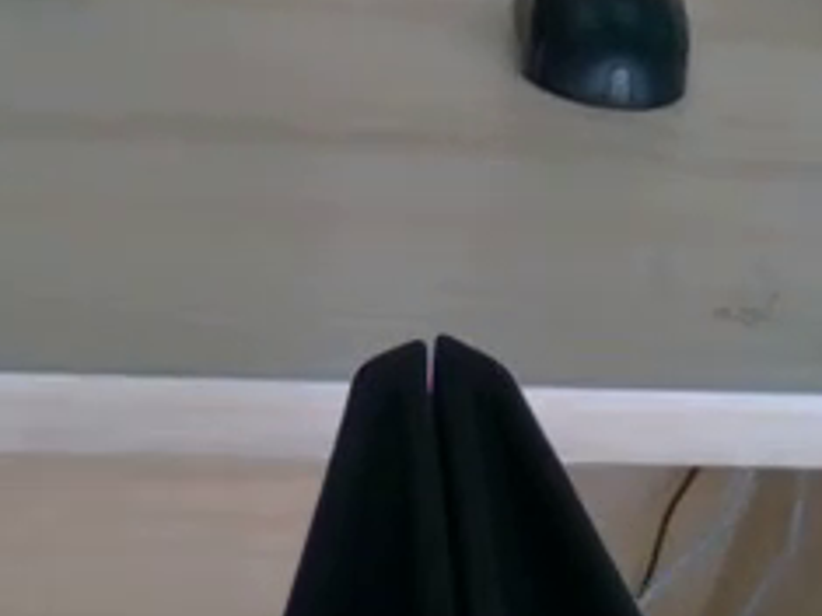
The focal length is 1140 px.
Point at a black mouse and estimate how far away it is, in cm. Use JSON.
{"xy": [603, 22], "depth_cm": 34.3}
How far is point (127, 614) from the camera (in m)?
0.890
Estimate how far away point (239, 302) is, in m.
0.253
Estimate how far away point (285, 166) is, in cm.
30.3
